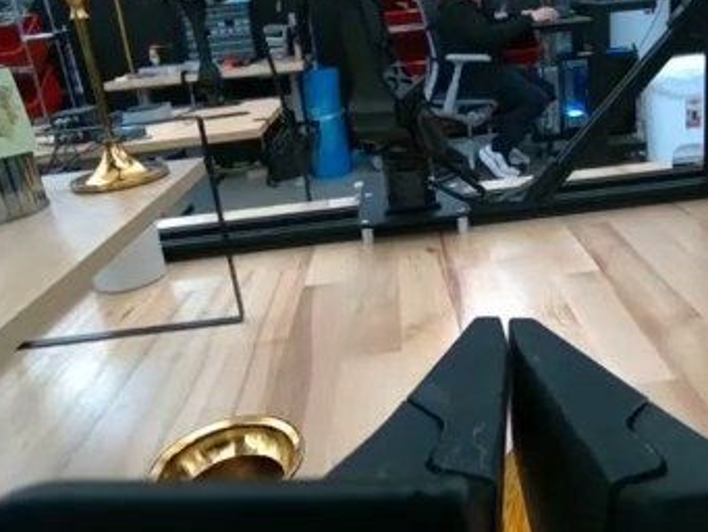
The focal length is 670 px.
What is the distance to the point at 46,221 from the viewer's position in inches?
16.94

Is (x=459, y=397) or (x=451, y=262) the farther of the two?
(x=451, y=262)

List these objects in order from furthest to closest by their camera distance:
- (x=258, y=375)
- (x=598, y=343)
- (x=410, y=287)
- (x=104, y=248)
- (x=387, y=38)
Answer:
(x=387, y=38) → (x=410, y=287) → (x=258, y=375) → (x=598, y=343) → (x=104, y=248)

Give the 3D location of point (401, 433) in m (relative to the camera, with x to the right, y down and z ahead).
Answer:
(0.005, 0.017, 0.068)

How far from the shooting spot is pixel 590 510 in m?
0.063

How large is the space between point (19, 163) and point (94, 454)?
7.38 inches

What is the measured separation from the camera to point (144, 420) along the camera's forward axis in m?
0.484

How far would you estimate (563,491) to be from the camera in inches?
2.83

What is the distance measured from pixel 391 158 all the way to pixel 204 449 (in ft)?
1.438

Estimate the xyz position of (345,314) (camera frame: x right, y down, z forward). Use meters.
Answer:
(-0.005, 0.042, 0.594)

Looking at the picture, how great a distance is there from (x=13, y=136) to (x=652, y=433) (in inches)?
17.68

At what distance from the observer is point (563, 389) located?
75 millimetres

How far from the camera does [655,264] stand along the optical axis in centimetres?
58.5

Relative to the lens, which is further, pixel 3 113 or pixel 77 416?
pixel 77 416

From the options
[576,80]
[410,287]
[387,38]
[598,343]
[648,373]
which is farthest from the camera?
[576,80]

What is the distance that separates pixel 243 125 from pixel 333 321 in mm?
1736

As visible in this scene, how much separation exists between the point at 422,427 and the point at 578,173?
0.790 m

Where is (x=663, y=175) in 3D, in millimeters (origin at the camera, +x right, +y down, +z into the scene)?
(376, -109, 770)

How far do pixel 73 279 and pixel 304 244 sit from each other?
0.460 m

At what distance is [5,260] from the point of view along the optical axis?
14.41 inches

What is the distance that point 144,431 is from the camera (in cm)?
47.2

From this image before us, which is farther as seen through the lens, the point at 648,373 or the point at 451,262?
the point at 451,262

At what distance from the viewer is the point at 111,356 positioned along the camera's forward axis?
58.9 cm
